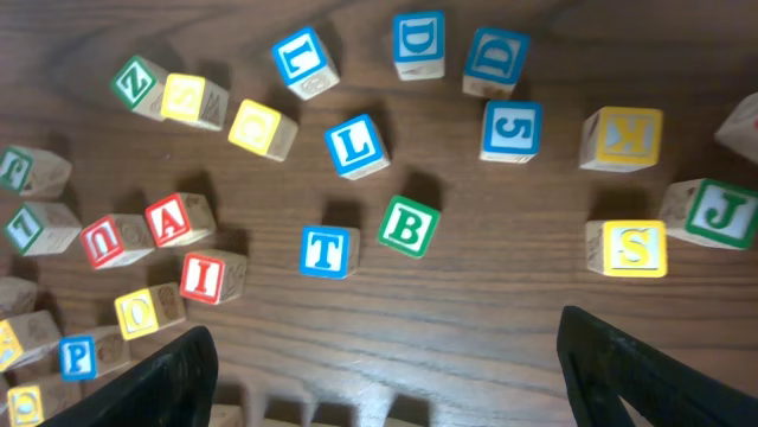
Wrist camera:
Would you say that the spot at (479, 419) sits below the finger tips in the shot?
yes

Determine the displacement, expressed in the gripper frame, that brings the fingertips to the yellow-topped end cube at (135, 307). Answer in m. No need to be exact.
0.17 metres left; 0.10 metres down; 0.14 metres forward

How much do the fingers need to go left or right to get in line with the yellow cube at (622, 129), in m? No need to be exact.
0.13 metres right

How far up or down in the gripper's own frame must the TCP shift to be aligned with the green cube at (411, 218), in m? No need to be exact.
0.03 metres down

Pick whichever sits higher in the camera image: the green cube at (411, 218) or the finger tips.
the green cube at (411, 218)

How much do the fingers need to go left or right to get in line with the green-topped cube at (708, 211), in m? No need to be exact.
0.17 metres right

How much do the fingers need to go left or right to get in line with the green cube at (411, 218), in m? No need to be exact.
0.02 metres right

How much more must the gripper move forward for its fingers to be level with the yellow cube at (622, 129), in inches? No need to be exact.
5 inches

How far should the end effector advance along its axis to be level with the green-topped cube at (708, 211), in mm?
108 millimetres

